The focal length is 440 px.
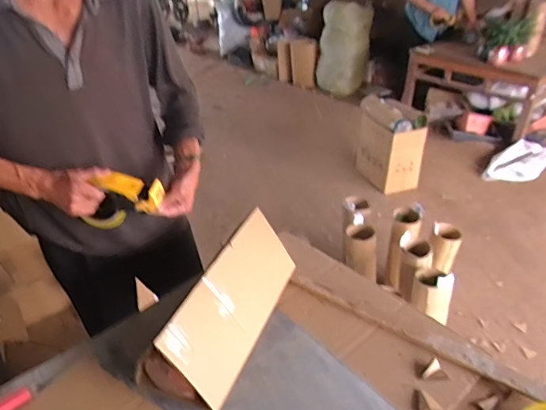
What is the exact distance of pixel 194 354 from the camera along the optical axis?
2.737 feet

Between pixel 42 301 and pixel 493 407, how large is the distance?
6.554 feet

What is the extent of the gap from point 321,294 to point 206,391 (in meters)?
0.368

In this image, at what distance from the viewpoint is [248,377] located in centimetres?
90.2

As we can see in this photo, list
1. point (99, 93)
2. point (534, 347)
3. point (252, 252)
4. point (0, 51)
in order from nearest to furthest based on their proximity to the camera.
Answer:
point (0, 51) → point (99, 93) → point (252, 252) → point (534, 347)

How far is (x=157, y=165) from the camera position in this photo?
1114mm

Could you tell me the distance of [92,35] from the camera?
33.82 inches

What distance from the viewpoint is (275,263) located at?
3.533ft

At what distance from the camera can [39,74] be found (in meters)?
0.832

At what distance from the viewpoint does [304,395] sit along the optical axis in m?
0.857

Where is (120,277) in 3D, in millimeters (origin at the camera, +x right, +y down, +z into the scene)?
(-420, 200, 1223)

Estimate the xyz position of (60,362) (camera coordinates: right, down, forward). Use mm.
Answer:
(-469, 349, 978)

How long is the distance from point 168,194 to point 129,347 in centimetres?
36.4

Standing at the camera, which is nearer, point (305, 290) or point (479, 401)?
point (479, 401)

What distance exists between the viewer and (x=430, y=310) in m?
1.612

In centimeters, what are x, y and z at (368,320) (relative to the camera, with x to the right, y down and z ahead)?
(21.4, 26.0, 99.4)

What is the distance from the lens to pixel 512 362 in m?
1.776

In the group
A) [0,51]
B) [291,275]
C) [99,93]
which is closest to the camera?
[0,51]

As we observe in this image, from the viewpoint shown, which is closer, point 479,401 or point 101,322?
point 479,401

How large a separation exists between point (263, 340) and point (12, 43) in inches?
29.69

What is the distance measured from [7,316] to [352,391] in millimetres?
1503

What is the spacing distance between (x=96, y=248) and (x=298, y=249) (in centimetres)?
51.5

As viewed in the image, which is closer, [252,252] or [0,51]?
[0,51]
